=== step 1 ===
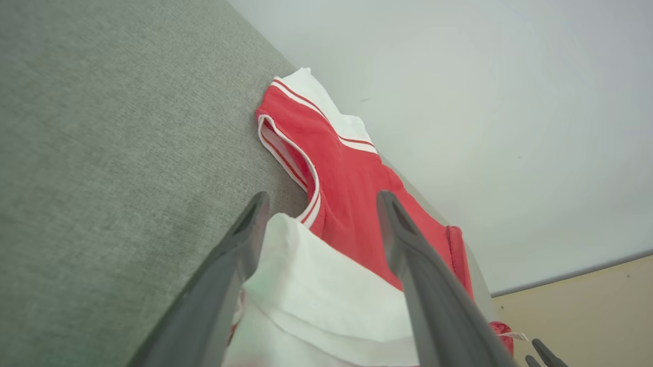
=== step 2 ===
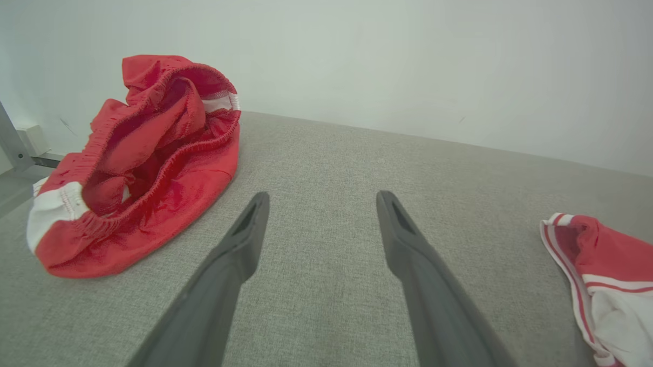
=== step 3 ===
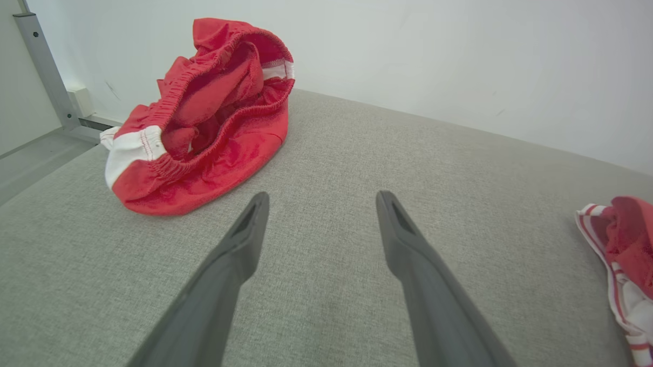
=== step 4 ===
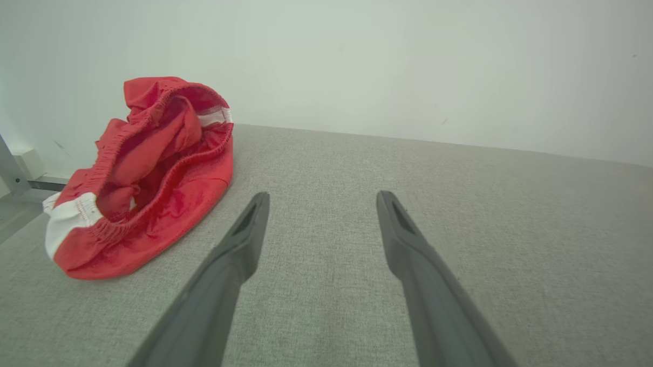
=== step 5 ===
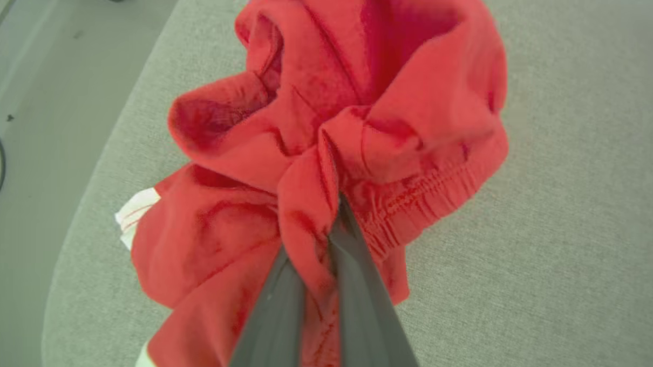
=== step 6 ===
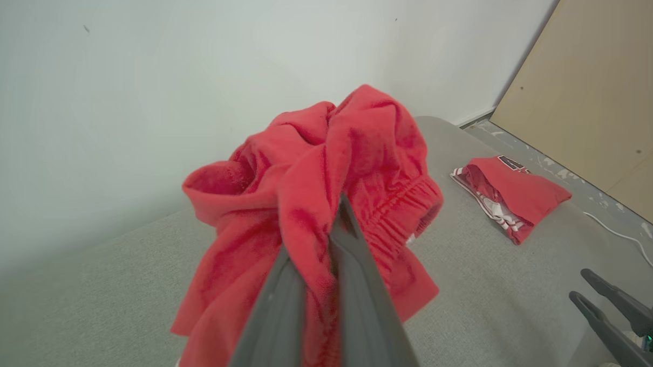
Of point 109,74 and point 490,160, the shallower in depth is point 109,74.
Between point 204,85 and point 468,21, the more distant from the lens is point 468,21.
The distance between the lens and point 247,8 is 42.2 cm.
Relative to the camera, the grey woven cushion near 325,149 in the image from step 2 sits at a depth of 35.0 cm.
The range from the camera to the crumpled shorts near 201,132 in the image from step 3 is 24.4 cm.
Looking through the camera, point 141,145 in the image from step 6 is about 42.7 cm away.
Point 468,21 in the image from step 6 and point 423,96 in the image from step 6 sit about 25.2 cm from each other.
